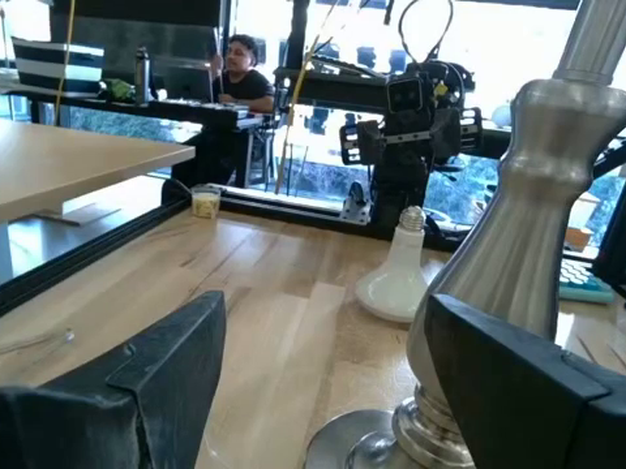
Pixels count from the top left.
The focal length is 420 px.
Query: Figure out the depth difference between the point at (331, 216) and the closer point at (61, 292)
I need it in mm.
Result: 345
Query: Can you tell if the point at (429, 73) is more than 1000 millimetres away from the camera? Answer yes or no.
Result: no
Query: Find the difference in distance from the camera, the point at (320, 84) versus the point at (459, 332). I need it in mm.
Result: 1203
